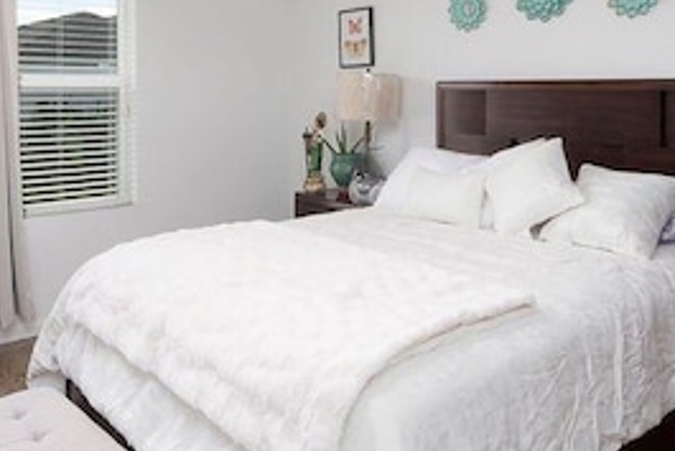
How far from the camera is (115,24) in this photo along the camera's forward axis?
405 cm

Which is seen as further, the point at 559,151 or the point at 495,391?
the point at 559,151

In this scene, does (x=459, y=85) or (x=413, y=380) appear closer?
(x=413, y=380)

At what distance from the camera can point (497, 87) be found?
3.62 metres

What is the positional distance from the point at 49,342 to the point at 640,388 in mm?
1934

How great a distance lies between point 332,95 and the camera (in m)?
4.69

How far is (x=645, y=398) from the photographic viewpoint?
213 cm

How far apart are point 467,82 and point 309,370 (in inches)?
101

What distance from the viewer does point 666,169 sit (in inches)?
120

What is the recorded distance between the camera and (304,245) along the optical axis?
8.41 feet

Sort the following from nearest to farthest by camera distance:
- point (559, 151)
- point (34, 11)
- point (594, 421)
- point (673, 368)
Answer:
point (594, 421) → point (673, 368) → point (559, 151) → point (34, 11)

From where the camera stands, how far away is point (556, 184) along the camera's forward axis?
9.29 ft

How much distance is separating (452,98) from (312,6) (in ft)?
4.82

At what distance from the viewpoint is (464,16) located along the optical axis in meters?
3.77

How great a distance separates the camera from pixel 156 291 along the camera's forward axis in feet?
7.02

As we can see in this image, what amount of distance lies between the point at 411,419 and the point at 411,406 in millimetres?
27

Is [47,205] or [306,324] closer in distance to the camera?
[306,324]

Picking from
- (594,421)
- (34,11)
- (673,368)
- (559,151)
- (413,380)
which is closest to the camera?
(413,380)

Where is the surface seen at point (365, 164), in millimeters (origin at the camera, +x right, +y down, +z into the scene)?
(173, -419, 4427)

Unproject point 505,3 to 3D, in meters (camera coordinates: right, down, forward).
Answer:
(0.90, -1.21, 3.60)

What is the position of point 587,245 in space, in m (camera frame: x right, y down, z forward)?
(0.91, 0.05, 2.62)

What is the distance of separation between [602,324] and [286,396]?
95 cm

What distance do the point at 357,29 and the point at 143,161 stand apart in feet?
5.27
